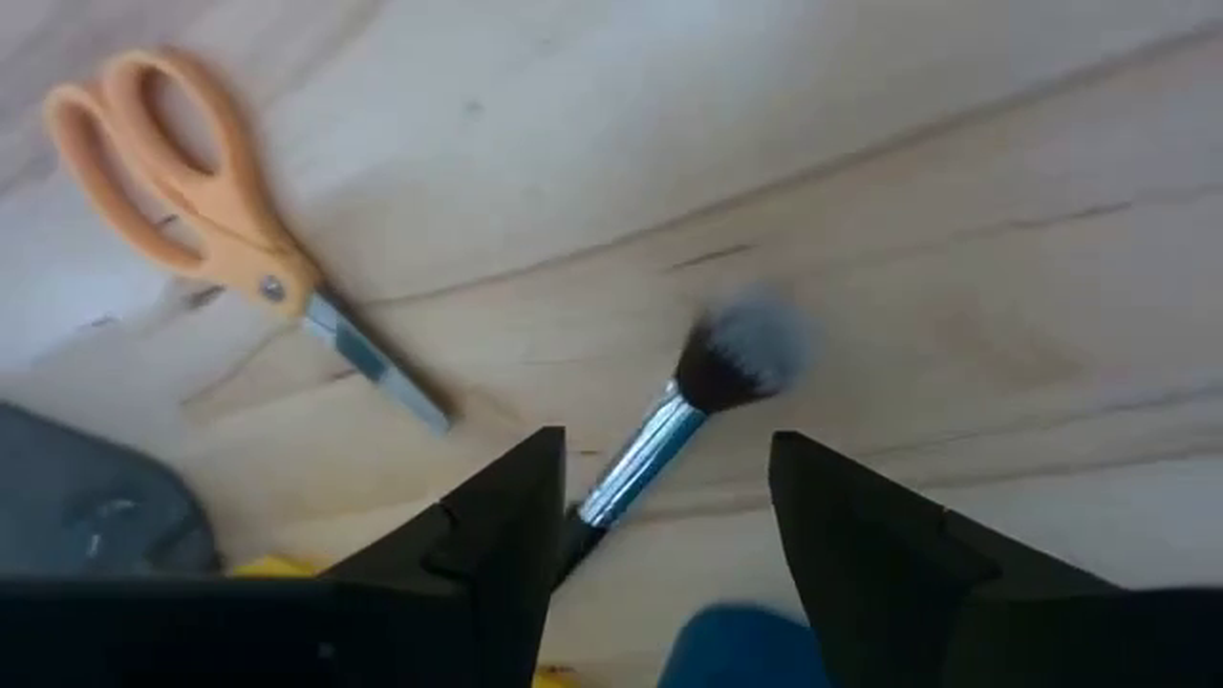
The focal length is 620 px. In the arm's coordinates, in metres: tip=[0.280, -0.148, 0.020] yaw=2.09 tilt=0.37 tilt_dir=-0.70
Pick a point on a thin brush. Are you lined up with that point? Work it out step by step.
Thin brush: pixel (740, 365)
Where the gripper would land: (695, 403)
Error right in the picture ≈ 0.009 m
Error up in the picture ≈ 0.009 m
Picture right, in the arm's axes = (cos(yaw), sin(yaw)) = (cos(2.09), sin(2.09)) = (-0.496, 0.868)
Picture up, in the arm's axes = (-sin(yaw), cos(yaw)) = (-0.868, -0.496)
Move = error right × picture right + error up × picture up = 0.009 × (-0.496, 0.868) + 0.009 × (-0.868, -0.496) = (-0.012, 0.003) m
New position = tip + move = (0.280, -0.148) + (-0.012, 0.003) = (0.268, -0.145) m
Length of the move = √((-0.012)² + 0.003²) = 0.012 m
Lined up (within 0.02 m)? 0.012 < 0.02, so yes
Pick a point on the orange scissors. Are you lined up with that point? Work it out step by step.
Orange scissors: pixel (249, 258)
Where the gripper would land: (695, 403)
Error right in the picture ≈ -0.116 m
Error up in the picture ≈ 0.015 m
Picture right, in the arm's axes = (cos(yaw), sin(yaw)) = (cos(2.09), sin(2.09)) = (-0.496, 0.868)
Picture up, in the arm's axes = (-sin(yaw), cos(yaw)) = (-0.868, -0.496)
Move = error right × picture right + error up × picture up = -0.116 × (-0.496, 0.868) + 0.015 × (-0.868, -0.496) = (0.045, -0.108) m
New position = tip + move = (0.280, -0.148) + (0.045, -0.108) = (0.325, -0.256) m
Length of the move = √(0.045² + (-0.108)²) = 0.117 m
Lined up (within 0.02 m)? 0.117 ≥ 0.02, so no
